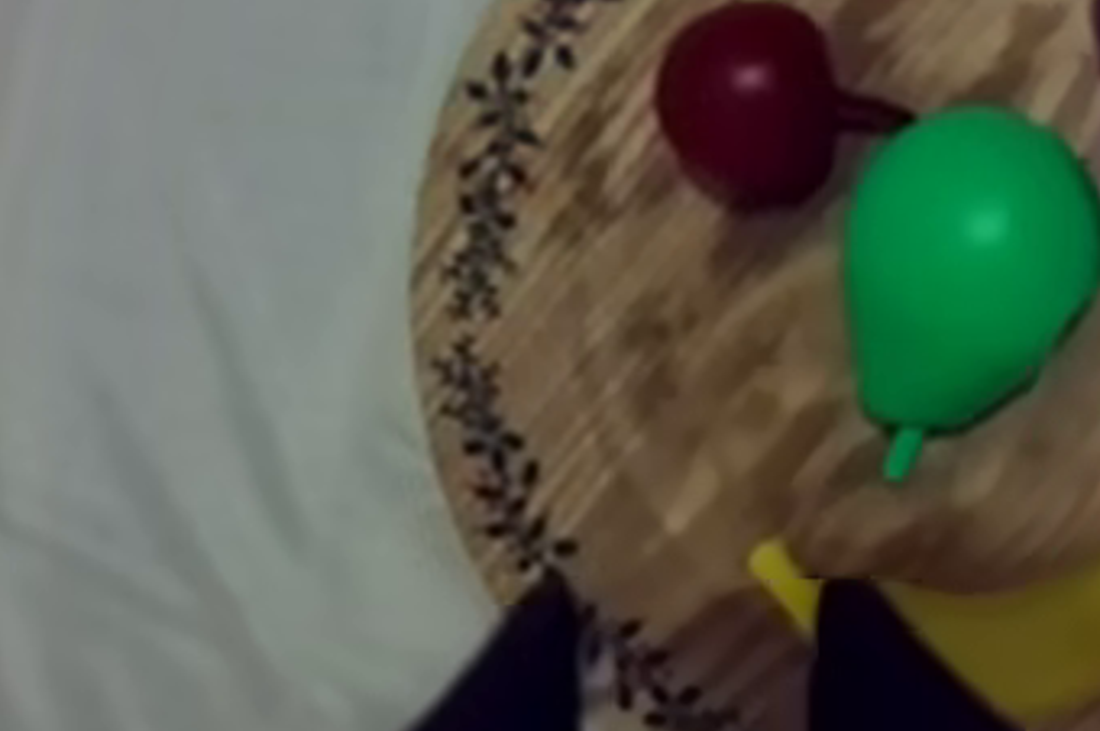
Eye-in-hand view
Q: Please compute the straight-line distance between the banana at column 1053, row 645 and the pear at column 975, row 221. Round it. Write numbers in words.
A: eleven centimetres
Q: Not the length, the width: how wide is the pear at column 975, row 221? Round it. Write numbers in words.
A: seven centimetres
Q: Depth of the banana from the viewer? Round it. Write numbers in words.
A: twenty-nine centimetres
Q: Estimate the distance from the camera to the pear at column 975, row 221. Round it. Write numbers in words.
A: twenty-eight centimetres
